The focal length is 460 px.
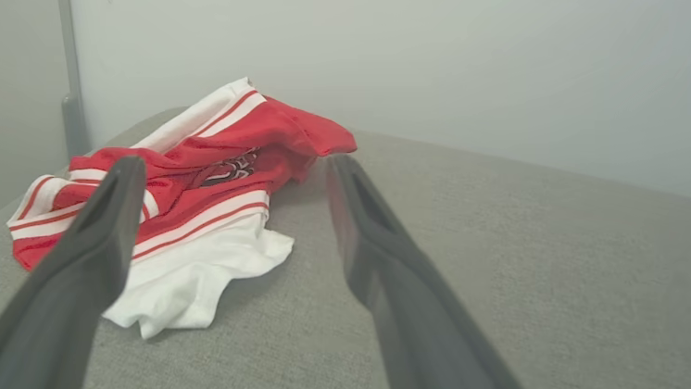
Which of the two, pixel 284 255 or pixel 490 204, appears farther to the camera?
pixel 490 204

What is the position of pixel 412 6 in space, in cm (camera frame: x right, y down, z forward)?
(9.6, -26.9, 65.5)

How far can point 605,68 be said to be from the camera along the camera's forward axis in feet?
2.138

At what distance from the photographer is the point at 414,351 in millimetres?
70

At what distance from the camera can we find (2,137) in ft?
2.250

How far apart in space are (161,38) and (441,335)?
822mm

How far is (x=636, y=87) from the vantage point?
2.157 ft

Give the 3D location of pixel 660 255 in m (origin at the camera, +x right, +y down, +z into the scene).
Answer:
(0.239, 0.045, 0.402)

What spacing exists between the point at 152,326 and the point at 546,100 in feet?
2.032

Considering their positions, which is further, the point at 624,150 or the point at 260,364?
the point at 624,150

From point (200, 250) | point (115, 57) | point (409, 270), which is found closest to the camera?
point (409, 270)

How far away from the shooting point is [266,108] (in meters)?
0.331

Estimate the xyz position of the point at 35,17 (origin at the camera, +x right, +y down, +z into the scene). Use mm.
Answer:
(-542, -310, 677)

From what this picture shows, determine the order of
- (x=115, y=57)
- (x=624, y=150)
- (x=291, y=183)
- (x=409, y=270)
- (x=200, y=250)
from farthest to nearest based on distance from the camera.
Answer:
1. (x=115, y=57)
2. (x=624, y=150)
3. (x=291, y=183)
4. (x=200, y=250)
5. (x=409, y=270)

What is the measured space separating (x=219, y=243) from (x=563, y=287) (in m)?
0.237

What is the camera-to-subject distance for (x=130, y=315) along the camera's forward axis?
0.248m

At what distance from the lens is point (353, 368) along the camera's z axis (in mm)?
270

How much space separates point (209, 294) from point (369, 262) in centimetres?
20.7

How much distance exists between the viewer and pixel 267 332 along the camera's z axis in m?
0.278

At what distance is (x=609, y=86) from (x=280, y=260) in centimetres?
56.3

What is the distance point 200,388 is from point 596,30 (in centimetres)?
64.0

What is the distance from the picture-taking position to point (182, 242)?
1.002 feet

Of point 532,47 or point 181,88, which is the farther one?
point 181,88
